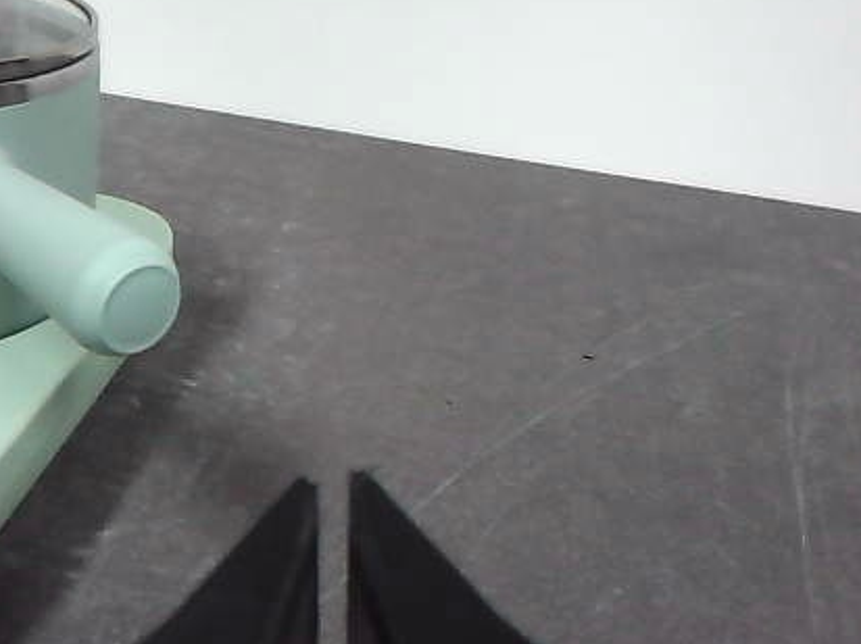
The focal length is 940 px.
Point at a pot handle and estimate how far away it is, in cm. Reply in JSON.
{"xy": [57, 255], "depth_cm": 24.1}
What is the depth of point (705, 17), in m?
0.66
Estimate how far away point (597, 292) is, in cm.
52.9
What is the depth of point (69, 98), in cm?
30.6
